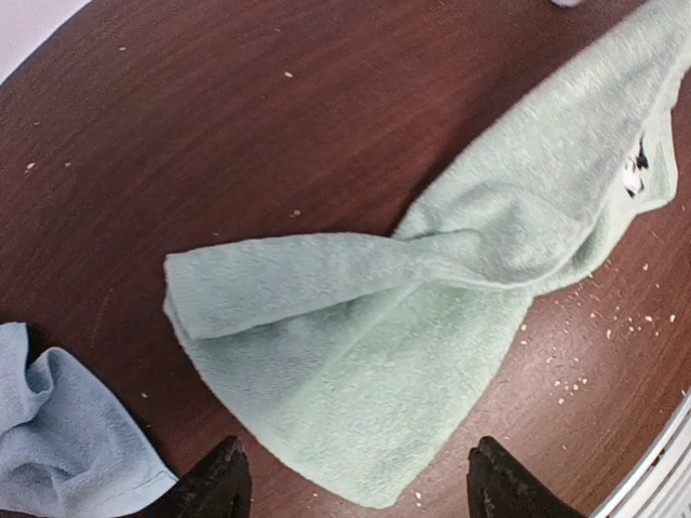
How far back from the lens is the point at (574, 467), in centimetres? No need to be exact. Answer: approx. 20 centimetres
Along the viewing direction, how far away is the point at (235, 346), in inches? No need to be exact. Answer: approx. 8 inches
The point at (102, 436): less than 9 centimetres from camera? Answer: no
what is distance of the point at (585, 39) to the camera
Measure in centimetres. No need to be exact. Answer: approx. 26 centimetres
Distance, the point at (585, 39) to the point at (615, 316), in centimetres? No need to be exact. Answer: approx. 27 centimetres
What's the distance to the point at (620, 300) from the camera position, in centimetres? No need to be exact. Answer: approx. 22 centimetres
